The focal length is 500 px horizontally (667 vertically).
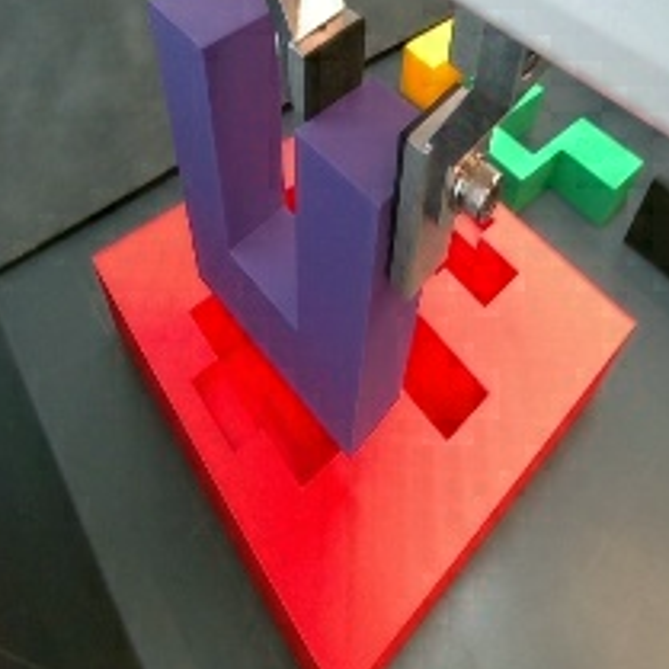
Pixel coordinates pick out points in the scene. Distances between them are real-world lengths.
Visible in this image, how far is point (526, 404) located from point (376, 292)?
0.15 m

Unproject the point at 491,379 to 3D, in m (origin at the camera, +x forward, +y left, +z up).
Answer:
(0.269, -0.084, -0.018)

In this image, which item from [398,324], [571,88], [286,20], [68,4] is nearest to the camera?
[286,20]

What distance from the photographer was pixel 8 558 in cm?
20.4

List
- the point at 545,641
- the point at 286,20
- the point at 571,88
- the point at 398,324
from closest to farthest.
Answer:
the point at 286,20 → the point at 398,324 → the point at 545,641 → the point at 571,88

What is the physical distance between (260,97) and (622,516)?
0.27m

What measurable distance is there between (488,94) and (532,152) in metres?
0.39

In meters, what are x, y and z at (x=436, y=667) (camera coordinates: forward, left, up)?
(0.250, -0.051, -0.124)

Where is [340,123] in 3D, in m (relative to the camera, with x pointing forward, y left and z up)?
(0.140, -0.002, 0.044)

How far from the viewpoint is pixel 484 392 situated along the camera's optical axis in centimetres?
26.8

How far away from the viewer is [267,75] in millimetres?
180

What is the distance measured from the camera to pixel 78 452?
29.7cm

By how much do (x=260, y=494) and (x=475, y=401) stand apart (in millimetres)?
126

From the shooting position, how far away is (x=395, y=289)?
14.3cm

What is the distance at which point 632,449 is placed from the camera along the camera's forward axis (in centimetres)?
31.3

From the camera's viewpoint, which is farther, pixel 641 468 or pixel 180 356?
pixel 641 468

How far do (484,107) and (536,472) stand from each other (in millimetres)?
233

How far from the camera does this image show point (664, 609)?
26.7cm

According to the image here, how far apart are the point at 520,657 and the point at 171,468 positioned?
0.668 ft

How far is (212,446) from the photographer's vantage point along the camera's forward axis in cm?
24.4

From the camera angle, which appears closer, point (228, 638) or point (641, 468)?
point (228, 638)

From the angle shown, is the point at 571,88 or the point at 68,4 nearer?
the point at 68,4

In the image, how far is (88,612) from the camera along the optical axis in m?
0.23
